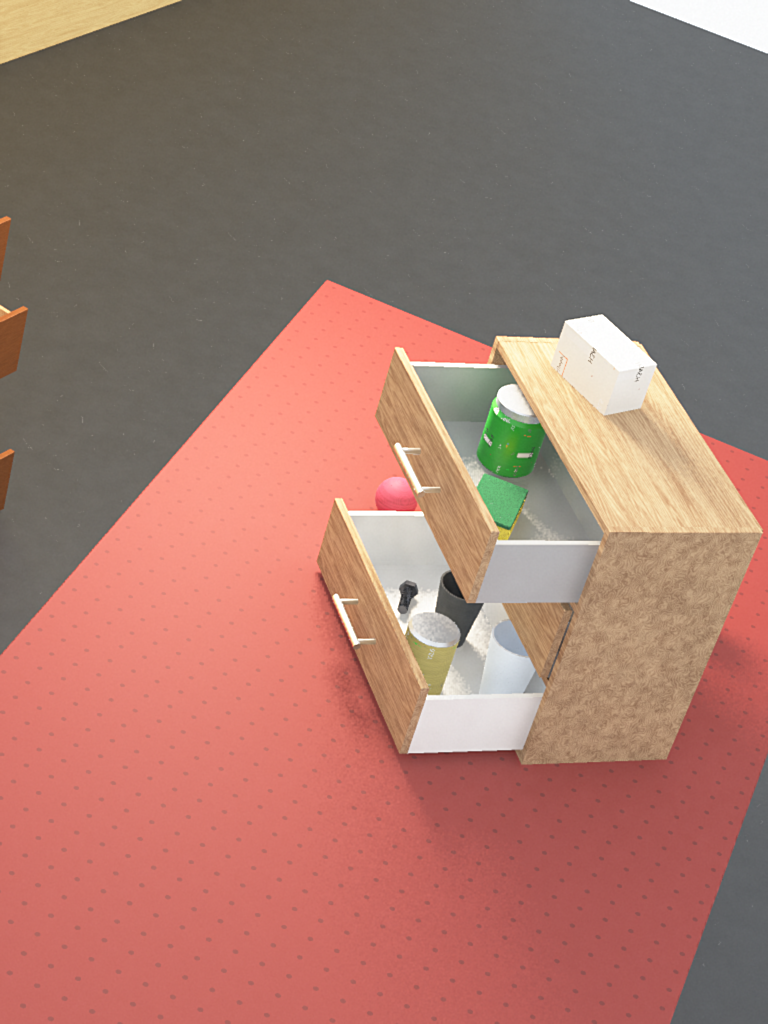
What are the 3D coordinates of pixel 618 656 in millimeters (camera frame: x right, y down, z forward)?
(316, 195, 3227)

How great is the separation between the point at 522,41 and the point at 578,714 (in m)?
4.50

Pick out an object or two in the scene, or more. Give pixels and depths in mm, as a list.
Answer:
- ball (395,496): 3652 mm
- cup (506,662): 3307 mm

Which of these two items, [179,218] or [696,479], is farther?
[179,218]

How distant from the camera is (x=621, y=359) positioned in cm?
327.8

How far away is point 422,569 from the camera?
358.8 centimetres

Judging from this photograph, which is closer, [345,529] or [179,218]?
[345,529]

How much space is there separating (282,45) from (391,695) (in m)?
4.05

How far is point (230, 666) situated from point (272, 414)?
0.64 metres

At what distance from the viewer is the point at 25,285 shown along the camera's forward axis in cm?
560.9

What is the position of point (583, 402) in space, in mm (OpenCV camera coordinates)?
(276, -151, 3311)

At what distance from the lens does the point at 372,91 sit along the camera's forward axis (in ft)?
22.58

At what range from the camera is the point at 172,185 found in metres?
6.16

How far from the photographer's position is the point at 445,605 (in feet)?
11.18

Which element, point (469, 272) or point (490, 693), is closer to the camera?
point (490, 693)

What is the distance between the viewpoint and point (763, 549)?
3884 mm

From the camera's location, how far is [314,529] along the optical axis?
3626mm

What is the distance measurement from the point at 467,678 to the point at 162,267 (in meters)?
2.64
